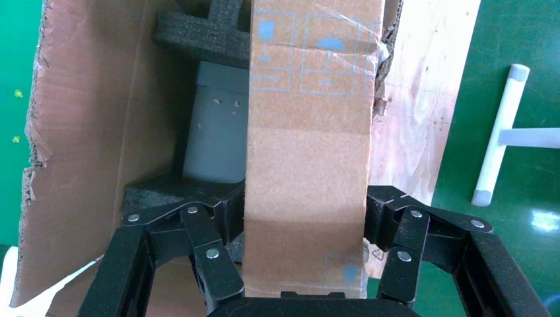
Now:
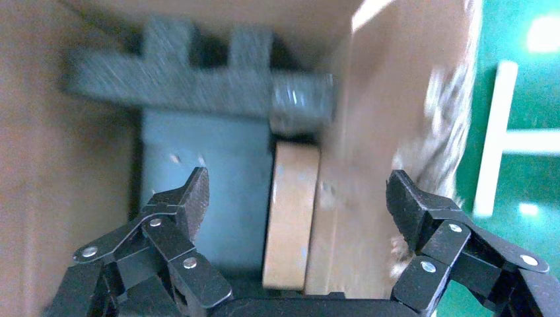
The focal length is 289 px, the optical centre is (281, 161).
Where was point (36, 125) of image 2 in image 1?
[138, 60]
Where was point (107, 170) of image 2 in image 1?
[169, 105]
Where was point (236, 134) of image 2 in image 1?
hidden
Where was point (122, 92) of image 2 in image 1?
[189, 44]
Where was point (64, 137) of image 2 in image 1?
[150, 72]
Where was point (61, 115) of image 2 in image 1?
[150, 56]
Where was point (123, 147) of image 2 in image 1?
[181, 91]
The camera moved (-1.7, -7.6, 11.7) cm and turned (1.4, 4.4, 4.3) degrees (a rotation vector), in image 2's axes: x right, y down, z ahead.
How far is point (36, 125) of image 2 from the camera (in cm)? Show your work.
Match in image 1: (138, 60)
Lens distortion: small
With the camera's turn undone = (138, 60) rotated by (-1.4, -4.4, -4.3) degrees = (103, 76)
Parallax in x = 103 - 36 = 67 px
Pixels from centre = 103 - 281 = -178 px
Depth = (focal length * move right - pixels from centre * move ahead) / parallax = (289 * (-1.7) - (-178) * 11.7) / 67 = (-491.3 - (-2082.6)) / 67 = 1591.3 / 67 = 23.8 cm
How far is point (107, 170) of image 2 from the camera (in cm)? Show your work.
Match in image 1: (169, 105)
Lens distortion: small
With the camera's turn undone = (169, 105) rotated by (-1.4, -4.4, -4.3) degrees = (139, 120)
Parallax in y = 120 - 170 = -50 px
Pixels from centre = 120 - 161 = -41 px
Depth = (focal length * move down - pixels from centre * move ahead) / parallax = (289 * (-7.6) - (-41) * 11.7) / (-50) = (-2196.4 - (-479.7)) / (-50) = -1716.7 / (-50) = 34.3 cm
